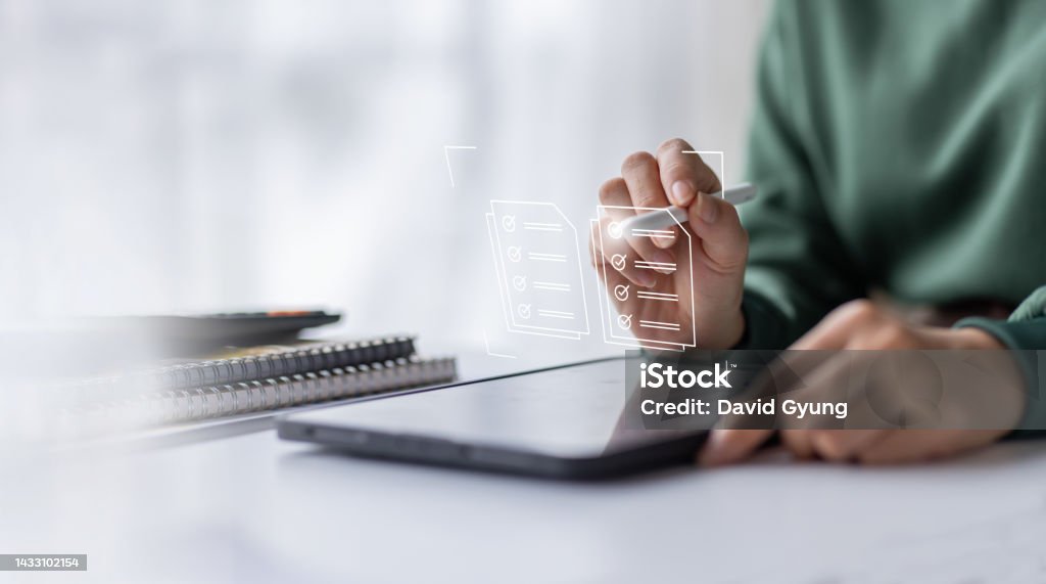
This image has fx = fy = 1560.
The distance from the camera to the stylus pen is 92 centimetres.
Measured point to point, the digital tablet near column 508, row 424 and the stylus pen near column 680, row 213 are 19 centimetres apart.
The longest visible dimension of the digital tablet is 22 centimetres.
